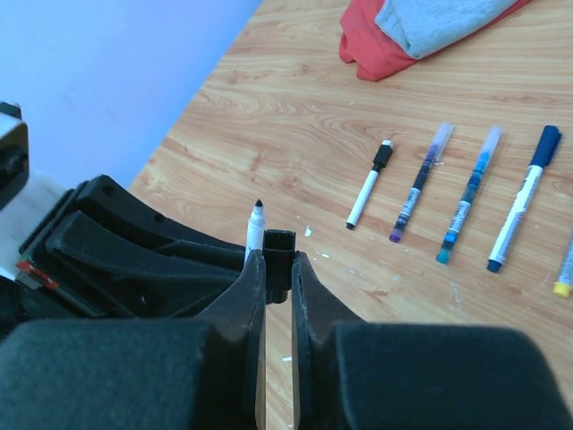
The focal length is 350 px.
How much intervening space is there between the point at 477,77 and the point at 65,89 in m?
0.691

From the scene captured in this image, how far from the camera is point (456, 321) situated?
0.282 meters

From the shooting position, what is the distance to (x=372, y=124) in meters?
0.432

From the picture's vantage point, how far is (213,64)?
2.694 ft

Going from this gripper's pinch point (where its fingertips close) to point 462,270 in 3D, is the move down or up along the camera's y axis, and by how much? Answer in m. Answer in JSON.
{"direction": "down", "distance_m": 0.030}

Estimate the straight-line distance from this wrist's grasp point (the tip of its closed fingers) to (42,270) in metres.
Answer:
0.105

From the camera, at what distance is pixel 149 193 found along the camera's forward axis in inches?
26.35

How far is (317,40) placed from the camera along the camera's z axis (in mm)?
589

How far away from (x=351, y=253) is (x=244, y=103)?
1.253 feet

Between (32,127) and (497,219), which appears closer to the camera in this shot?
(497,219)

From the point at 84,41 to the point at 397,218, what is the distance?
0.663 metres

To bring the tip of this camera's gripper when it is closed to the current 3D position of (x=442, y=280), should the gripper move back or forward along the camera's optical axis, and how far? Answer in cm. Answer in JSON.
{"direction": "forward", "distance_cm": 15.3}

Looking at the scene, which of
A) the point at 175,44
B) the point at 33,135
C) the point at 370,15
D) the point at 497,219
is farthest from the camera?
the point at 175,44

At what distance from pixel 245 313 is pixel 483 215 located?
11.56 inches

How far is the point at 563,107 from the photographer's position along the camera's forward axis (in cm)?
31.2

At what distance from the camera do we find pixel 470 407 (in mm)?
29

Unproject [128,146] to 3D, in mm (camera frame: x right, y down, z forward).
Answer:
(-341, -145, 759)

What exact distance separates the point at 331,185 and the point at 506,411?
1.310 feet

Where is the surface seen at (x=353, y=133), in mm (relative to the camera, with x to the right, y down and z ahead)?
(88, -100, 443)

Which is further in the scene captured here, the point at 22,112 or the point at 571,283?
the point at 22,112

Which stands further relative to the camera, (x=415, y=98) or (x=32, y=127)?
(x=32, y=127)

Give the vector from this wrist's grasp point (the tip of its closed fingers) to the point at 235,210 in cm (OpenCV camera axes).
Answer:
(-6.3, -2.3, 35.5)

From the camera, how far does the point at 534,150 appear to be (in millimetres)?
308

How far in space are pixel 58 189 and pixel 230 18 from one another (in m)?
0.761

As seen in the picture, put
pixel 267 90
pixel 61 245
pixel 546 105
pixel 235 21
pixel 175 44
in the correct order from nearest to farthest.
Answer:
pixel 61 245
pixel 546 105
pixel 267 90
pixel 175 44
pixel 235 21

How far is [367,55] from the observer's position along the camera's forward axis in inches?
17.89

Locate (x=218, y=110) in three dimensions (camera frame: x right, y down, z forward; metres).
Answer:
(-0.128, -0.197, 0.672)
